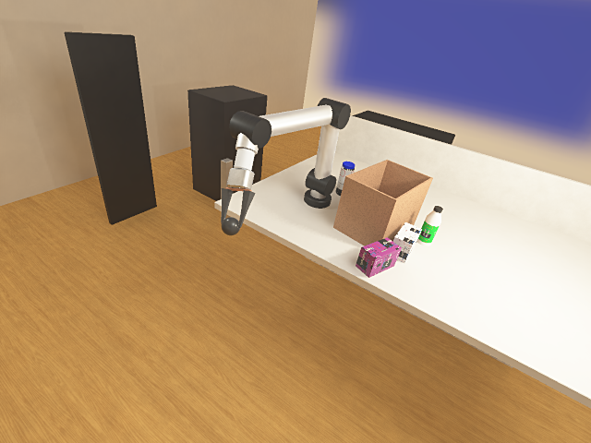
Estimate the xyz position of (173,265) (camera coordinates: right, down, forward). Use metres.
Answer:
(-0.845, 0.303, 2.153)

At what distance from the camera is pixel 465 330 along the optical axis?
0.864 metres

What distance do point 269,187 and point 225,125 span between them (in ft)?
4.300

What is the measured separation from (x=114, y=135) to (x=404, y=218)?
2.028m

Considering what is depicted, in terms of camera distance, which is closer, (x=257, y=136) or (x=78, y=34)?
(x=257, y=136)

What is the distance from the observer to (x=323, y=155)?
3.967 ft

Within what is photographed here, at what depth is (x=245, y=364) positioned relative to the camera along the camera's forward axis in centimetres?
162.4

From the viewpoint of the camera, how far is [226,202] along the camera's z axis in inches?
37.77

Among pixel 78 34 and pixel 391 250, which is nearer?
pixel 391 250

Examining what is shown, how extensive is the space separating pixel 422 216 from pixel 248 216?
76.2 cm

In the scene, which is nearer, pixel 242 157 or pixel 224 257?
pixel 242 157

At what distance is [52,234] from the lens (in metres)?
2.249

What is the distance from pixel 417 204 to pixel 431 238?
13.9 cm

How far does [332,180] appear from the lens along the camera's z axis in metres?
1.282

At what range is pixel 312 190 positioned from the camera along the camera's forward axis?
131.4cm

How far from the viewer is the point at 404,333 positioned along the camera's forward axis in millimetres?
1925

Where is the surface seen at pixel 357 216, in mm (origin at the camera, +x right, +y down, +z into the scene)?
(222, -18, 1110)

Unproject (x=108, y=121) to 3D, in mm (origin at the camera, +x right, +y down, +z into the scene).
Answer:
(-1254, -672, 2092)

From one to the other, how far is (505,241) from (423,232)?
41.5 cm

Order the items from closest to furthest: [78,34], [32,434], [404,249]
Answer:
[404,249] → [32,434] → [78,34]

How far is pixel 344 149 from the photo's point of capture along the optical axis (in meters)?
1.861

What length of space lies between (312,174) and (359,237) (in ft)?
1.096

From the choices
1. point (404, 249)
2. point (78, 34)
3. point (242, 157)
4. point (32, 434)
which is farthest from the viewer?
point (78, 34)
